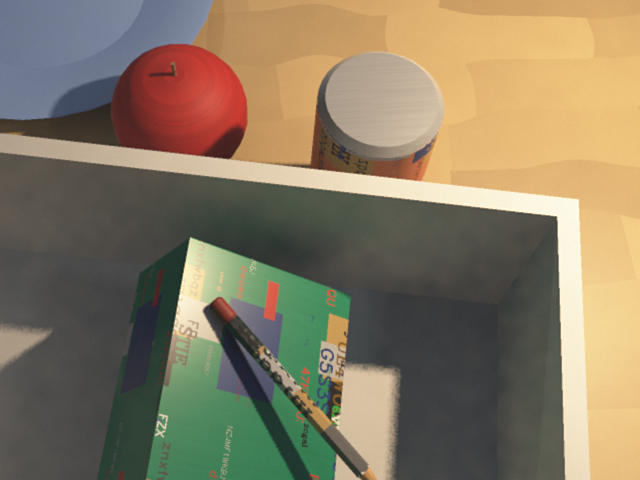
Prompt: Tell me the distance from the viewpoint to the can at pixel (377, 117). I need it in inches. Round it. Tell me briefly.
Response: About 17 inches from the camera.

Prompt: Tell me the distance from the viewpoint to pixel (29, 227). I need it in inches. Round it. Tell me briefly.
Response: About 19 inches from the camera.

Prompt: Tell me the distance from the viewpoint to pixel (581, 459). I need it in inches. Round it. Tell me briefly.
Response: About 14 inches from the camera.

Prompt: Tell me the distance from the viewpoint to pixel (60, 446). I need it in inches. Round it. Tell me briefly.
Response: About 18 inches from the camera.

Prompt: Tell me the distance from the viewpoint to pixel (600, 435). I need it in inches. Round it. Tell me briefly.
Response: About 19 inches from the camera.

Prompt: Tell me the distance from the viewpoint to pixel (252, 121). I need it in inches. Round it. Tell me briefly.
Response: About 22 inches from the camera.

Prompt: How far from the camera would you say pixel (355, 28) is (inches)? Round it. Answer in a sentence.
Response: It's roughly 24 inches from the lens.

